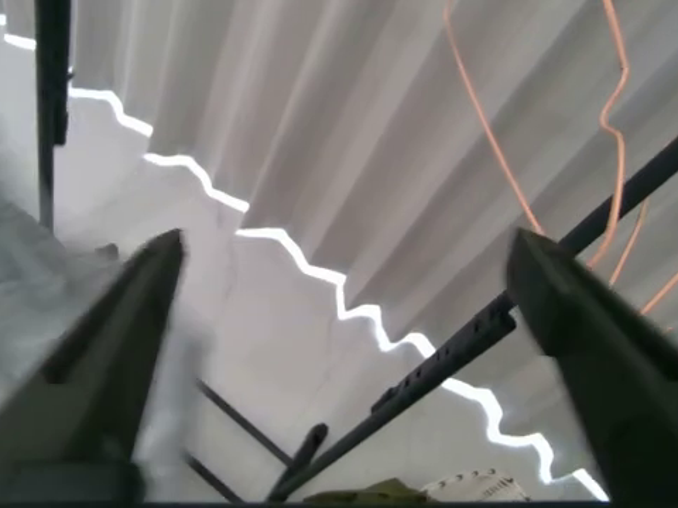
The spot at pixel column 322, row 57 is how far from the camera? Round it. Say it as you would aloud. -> One hundred thirteen centimetres
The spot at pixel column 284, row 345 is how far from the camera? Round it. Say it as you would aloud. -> One hundred twenty-six centimetres
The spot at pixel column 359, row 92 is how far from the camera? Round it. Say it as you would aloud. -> One hundred fourteen centimetres
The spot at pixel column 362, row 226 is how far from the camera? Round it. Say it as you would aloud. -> One hundred thirty-two centimetres
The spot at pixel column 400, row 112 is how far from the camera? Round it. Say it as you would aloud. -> One hundred eleven centimetres
